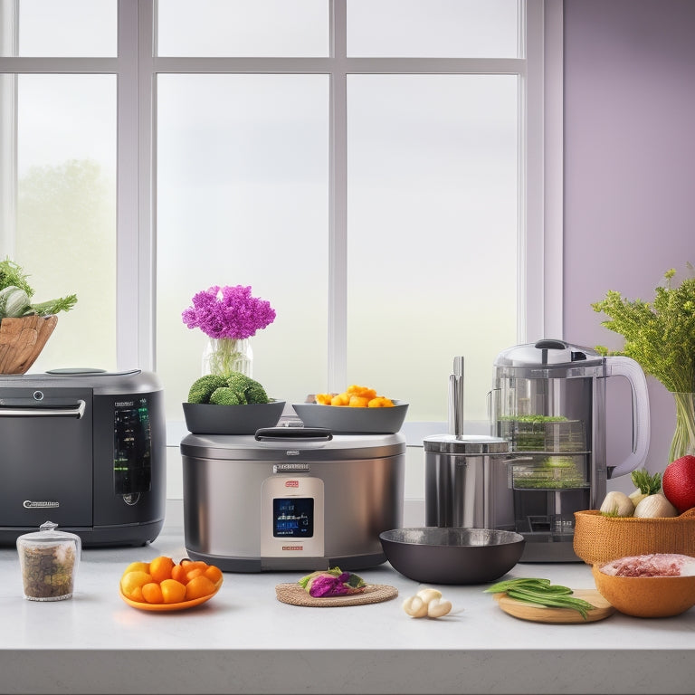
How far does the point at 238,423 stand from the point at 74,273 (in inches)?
30.3

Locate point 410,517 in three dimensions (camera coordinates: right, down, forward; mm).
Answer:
(152, 410, 2074)

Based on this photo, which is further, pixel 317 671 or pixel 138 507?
pixel 138 507

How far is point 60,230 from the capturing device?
214 cm

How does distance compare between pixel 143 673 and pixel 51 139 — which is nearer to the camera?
pixel 143 673

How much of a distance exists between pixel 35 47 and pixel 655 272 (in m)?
1.62

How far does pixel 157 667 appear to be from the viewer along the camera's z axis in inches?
44.4

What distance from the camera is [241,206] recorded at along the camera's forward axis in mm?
2115

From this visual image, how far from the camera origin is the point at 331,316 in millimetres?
2115

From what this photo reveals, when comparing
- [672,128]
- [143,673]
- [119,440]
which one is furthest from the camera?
[672,128]

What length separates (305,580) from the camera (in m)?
1.43

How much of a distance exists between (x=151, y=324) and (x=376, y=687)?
121cm

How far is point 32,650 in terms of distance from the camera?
1128mm

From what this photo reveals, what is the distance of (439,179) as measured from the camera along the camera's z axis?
2123mm

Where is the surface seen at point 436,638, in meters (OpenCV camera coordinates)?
(0.12, 0.40, 1.19)

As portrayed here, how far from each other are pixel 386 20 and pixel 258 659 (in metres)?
1.59

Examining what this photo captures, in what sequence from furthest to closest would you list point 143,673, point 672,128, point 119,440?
point 672,128 → point 119,440 → point 143,673

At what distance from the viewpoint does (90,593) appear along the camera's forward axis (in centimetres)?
143

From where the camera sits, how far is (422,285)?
2.12 metres

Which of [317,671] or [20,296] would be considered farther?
[20,296]

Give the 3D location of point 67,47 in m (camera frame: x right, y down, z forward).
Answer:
(-0.70, -0.74, 2.13)

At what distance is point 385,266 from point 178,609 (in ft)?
3.52

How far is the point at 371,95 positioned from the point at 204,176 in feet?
1.50
